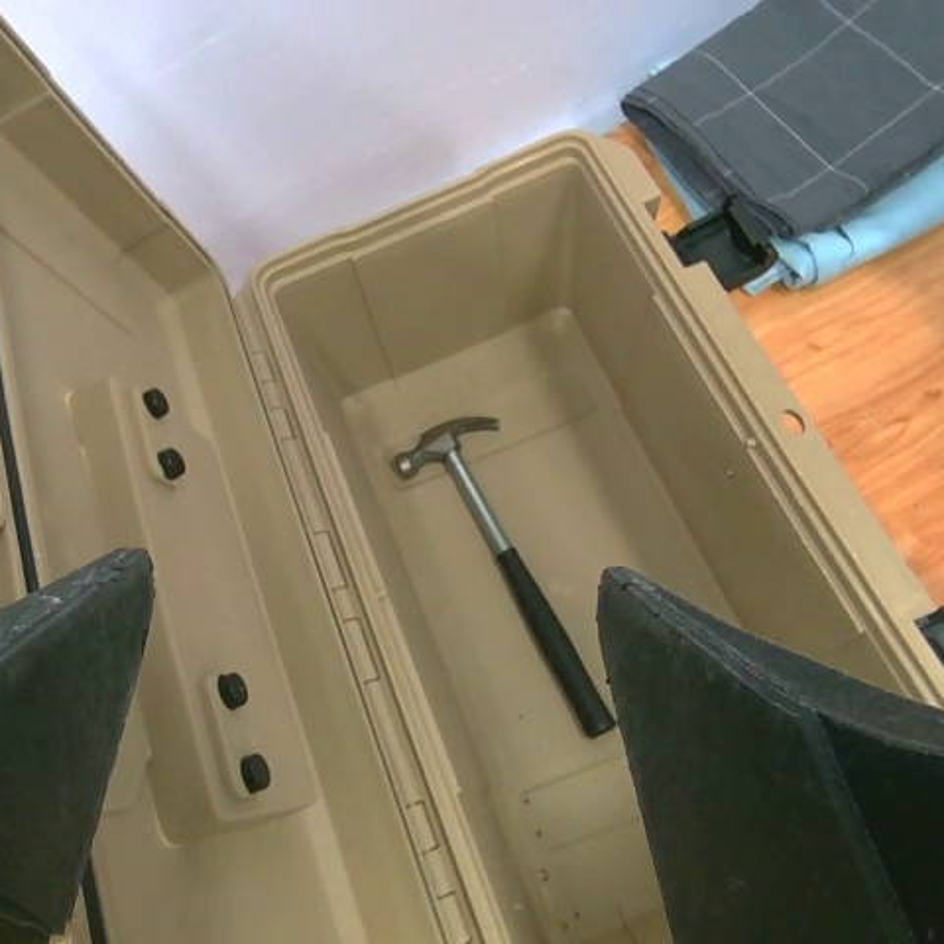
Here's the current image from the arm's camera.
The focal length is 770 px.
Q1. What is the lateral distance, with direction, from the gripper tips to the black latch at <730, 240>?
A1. right by 21.0 centimeters

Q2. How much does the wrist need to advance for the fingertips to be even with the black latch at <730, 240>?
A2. 33.2 centimeters

